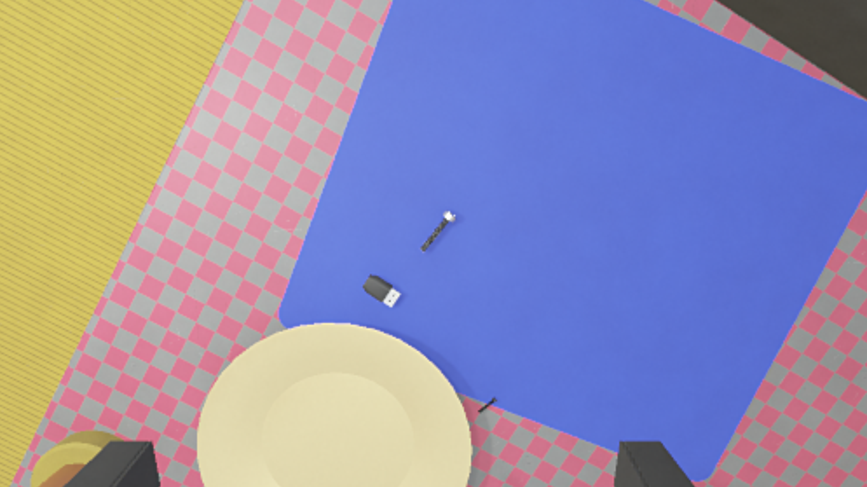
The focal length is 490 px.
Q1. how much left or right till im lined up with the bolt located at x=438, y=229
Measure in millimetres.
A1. right: 15 millimetres

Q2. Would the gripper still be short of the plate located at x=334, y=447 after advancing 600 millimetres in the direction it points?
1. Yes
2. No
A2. 2. No

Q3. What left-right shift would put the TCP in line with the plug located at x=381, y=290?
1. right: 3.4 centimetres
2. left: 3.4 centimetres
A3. 2. left: 3.4 centimetres

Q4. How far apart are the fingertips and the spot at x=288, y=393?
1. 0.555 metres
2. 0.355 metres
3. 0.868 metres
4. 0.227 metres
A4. 2. 0.355 metres

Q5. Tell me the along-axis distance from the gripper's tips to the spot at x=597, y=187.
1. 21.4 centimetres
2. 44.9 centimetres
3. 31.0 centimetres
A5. 3. 31.0 centimetres

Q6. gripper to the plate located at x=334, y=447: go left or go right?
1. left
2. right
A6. 1. left

